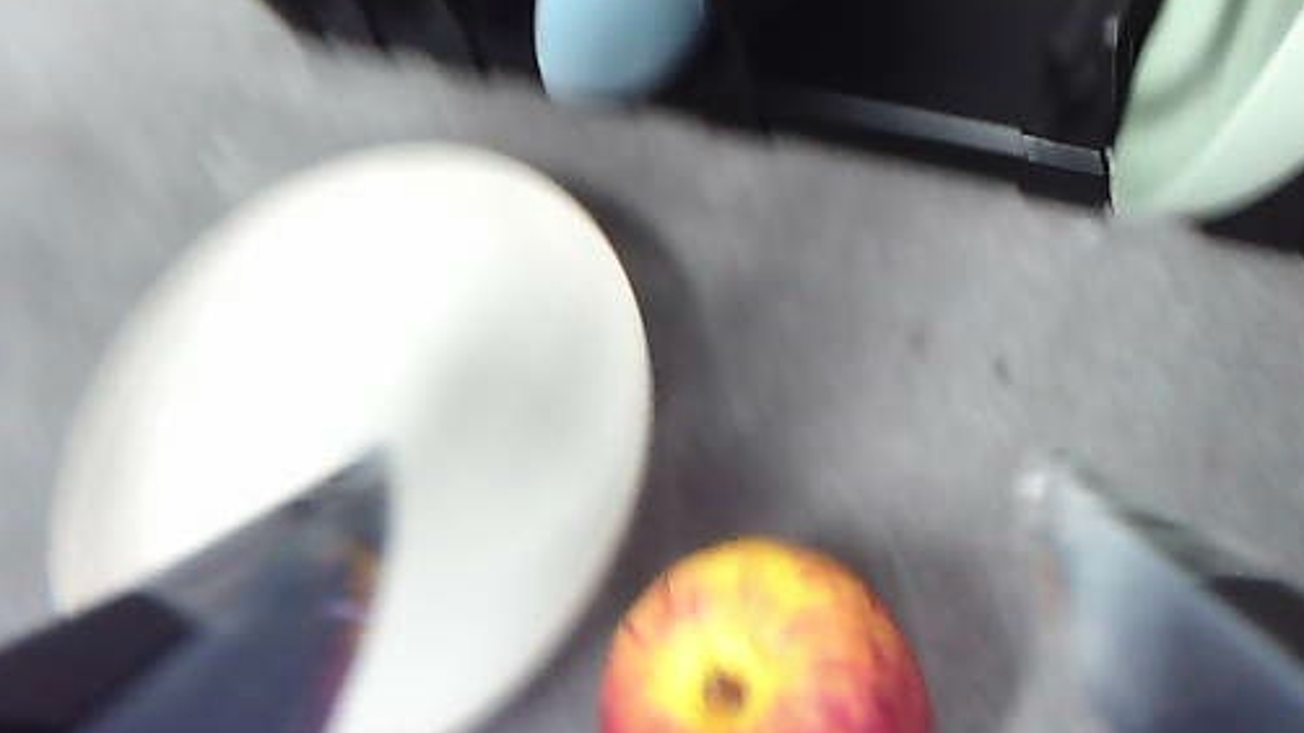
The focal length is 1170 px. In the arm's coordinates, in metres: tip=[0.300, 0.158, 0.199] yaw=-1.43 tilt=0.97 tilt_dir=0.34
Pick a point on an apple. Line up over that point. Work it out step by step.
Apple: pixel (767, 682)
Going straight down, the gripper lands at: (887, 713)
Gap right in the picture ≈ -0.023 m
Gap up in the picture ≈ 0.006 m
Picture right, in the arm's axes = (cos(yaw), sin(yaw)) = (cos(-1.43), sin(-1.43)) = (0.140, -0.990)
Picture up, in the arm's axes = (-sin(yaw), cos(yaw)) = (0.990, 0.140)
Move = gap right · picture right + gap up · picture up = -0.023 · (0.140, -0.990) + 0.006 · (0.990, 0.140) = (0.003, 0.024) m
Goal = tip + move = (0.300, 0.158) + (0.003, 0.024) = (0.303, 0.182) m
Length of the move = √(0.003² + 0.024²) = 0.024 m
Lined up before the move (within 0.02 m)? 0.024 ≥ 0.02, so no
